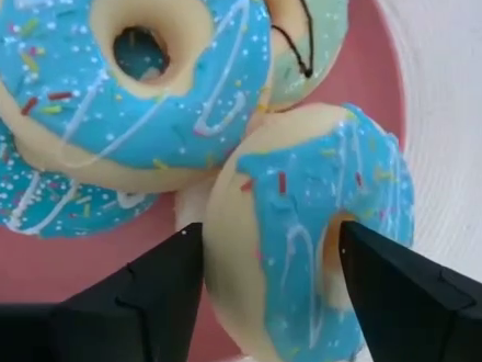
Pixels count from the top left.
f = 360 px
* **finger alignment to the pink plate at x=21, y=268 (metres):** left 0.091, down 0.019
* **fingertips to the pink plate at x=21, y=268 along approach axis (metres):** 0.012
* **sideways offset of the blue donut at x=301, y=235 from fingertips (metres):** right 0.005
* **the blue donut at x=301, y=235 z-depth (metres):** 0.094
